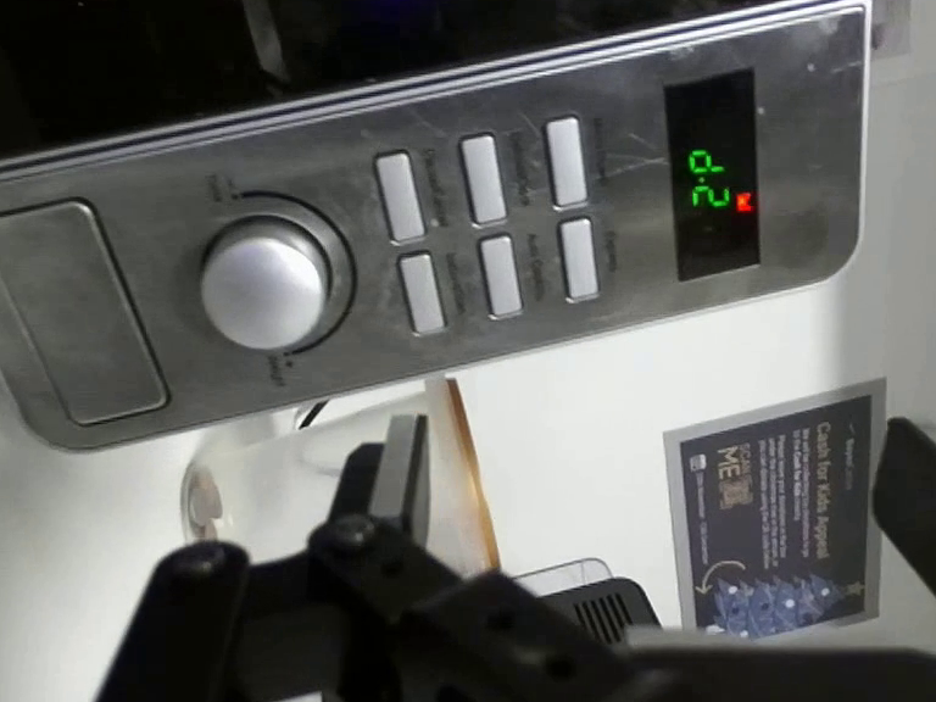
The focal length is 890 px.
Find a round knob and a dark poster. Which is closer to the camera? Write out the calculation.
Round knob: pixel (265, 283), depth ≈ 22.0 cm
Dark poster: pixel (774, 512), depth ≈ 95.4 cm
Compare the depths: 22.0 < 95.4
Closer: round knob
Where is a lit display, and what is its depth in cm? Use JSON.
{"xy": [716, 172], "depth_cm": 23.8}
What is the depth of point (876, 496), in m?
0.168
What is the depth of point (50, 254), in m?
0.220
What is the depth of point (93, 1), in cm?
19.9
